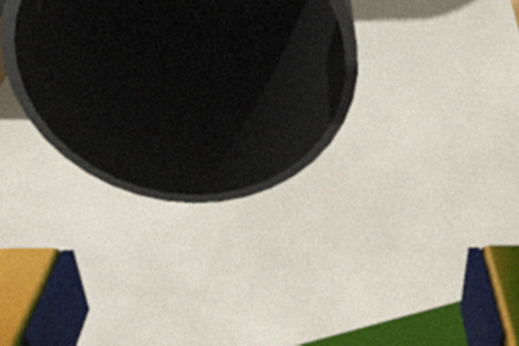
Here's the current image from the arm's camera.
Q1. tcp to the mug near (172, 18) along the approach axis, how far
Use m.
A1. 0.154

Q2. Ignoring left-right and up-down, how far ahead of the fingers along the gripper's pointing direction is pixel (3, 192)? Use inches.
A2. 6.6

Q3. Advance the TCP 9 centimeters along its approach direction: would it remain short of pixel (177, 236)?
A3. yes

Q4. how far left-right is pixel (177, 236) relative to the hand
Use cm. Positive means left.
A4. 6.3

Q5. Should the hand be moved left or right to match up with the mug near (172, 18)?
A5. left

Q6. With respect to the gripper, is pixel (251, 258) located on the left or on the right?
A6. left

